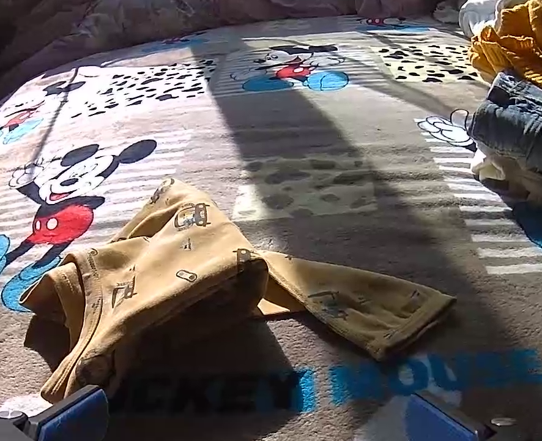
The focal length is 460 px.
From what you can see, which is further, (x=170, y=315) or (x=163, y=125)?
(x=163, y=125)

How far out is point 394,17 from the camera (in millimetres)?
1231

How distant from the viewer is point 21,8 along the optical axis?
5.021ft

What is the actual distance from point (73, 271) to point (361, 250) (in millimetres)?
228

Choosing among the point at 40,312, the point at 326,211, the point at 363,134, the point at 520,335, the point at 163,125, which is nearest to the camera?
the point at 520,335

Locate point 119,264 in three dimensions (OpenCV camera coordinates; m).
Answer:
(-0.114, 0.031, 0.331)

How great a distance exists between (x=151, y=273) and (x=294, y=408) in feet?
0.427

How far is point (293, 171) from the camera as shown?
19.56 inches

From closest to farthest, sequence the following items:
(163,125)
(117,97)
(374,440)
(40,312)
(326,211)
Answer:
(374,440) < (40,312) < (326,211) < (163,125) < (117,97)

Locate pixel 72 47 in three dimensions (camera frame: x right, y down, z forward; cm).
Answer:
(-63.8, -58.6, 132.2)

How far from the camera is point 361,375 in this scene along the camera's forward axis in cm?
27.2

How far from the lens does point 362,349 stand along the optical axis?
28.9 cm

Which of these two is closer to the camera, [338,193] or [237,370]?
[237,370]

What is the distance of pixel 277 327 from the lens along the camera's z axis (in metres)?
0.313

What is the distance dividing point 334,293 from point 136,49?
1157 millimetres

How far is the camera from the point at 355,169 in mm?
487

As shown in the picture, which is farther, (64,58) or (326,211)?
(64,58)

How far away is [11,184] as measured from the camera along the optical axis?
0.586m

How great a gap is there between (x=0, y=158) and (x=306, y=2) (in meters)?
1.028

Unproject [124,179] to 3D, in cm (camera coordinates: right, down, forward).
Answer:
(-17.4, -5.2, 52.4)

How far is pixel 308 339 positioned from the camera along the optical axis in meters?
0.301

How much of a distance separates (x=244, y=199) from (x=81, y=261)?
0.625 ft

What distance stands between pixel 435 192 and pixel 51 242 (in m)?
0.396
